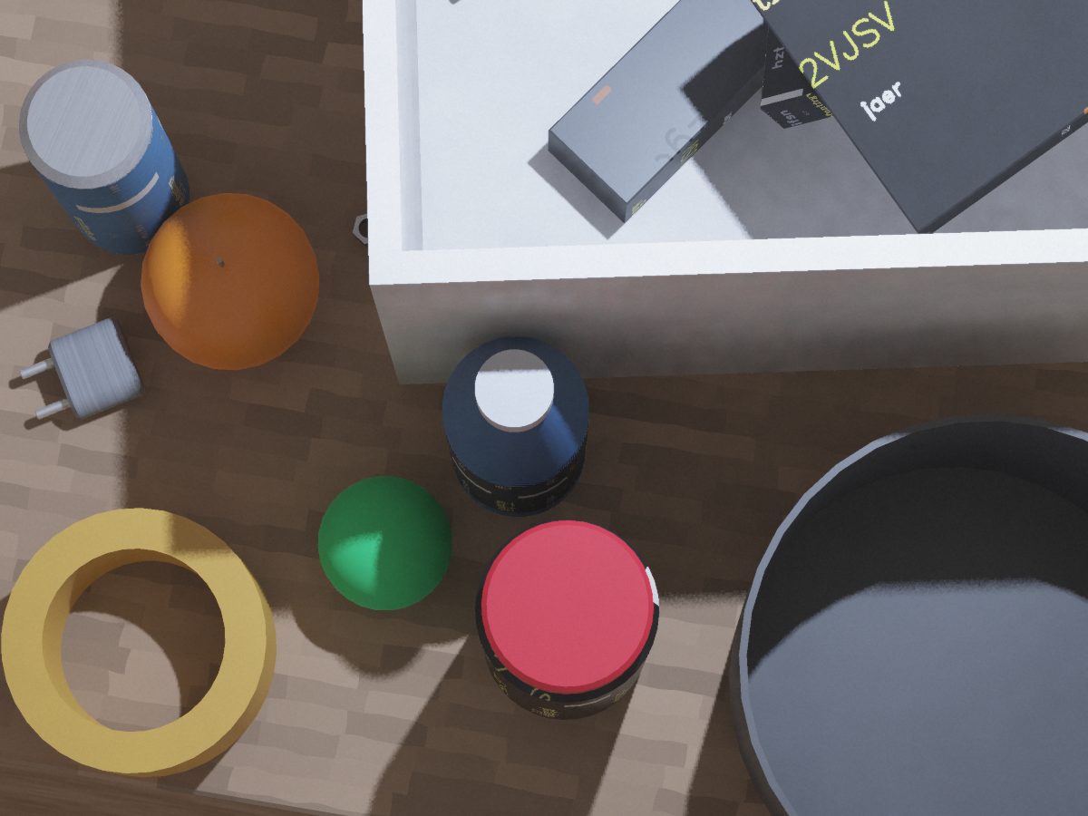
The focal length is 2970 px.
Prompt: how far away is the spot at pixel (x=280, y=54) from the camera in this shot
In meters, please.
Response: 1.32m

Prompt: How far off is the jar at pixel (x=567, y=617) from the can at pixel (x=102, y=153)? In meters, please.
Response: 0.26m

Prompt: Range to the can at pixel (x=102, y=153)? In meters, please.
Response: 1.18m

